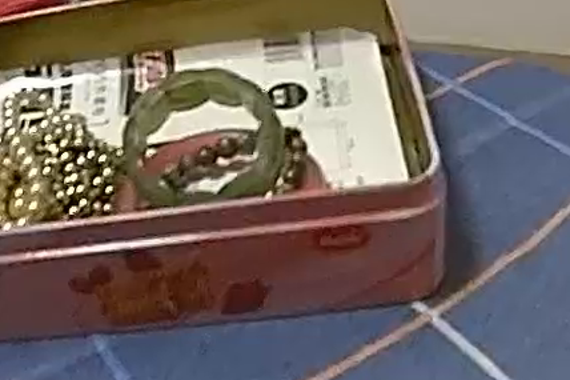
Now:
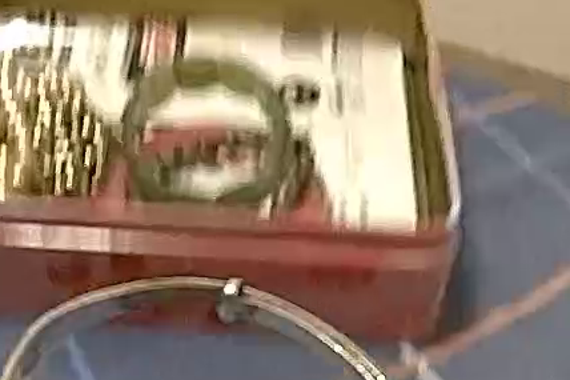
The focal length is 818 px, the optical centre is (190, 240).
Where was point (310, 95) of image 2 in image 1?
[299, 95]
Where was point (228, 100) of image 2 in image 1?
[219, 110]
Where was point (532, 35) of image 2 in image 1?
[530, 23]
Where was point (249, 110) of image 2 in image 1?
[239, 115]
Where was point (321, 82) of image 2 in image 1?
[307, 82]
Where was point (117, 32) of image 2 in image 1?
[111, 71]
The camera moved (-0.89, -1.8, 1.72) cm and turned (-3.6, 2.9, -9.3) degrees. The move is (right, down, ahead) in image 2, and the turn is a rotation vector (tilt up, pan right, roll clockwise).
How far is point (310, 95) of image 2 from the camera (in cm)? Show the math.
Same point in image 1: (299, 95)
Lens distortion: small
Without the rotation = (299, 95) rotated by (3.6, -2.9, 9.3) degrees = (285, 59)
Parallax in y = 59 - 95 = -36 px
Pixels from centre = 59 - 240 = -181 px
Depth = (focal length · move down - pixels from centre · move ahead) / parallax = (818 · (-1.8) - (-181) · 1.72) / (-36) = (-1472.4 - (-311.32)) / (-36) = -1161.08 / (-36) = 32.3 cm
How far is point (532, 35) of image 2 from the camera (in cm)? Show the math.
Same point in image 1: (530, 23)
Lens distortion: too large to triangulate
Estimated depth ≈ 129.3 cm
